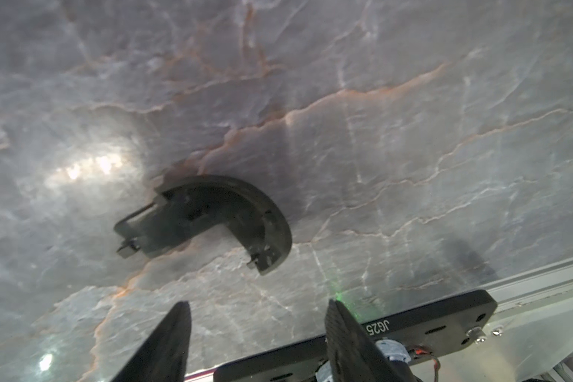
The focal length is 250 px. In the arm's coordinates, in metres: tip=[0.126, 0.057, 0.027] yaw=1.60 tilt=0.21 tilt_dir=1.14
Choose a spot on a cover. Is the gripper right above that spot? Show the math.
Cover: pixel (215, 214)
Where the gripper would land: (250, 274)
Error right in the picture ~ -0.012 m
Error up in the picture ~ 0.036 m
Picture right, in the arm's axes = (cos(yaw), sin(yaw)) = (cos(1.60), sin(1.60)) = (-0.029, 1.000)
Picture up, in the arm's axes = (-sin(yaw), cos(yaw)) = (-1.000, -0.029)
Move = error right * picture right + error up * picture up = -0.012 * (-0.029, 1.000) + 0.036 * (-1.000, -0.029) = (-0.036, -0.013) m
Goal = tip + move = (0.126, 0.057) + (-0.036, -0.013) = (0.090, 0.044) m
Length of the move = sqrt((-0.036)**2 + (-0.013)**2) = 0.038 m
Lined up (within 0.02 m)? 0.038 >= 0.02, so no
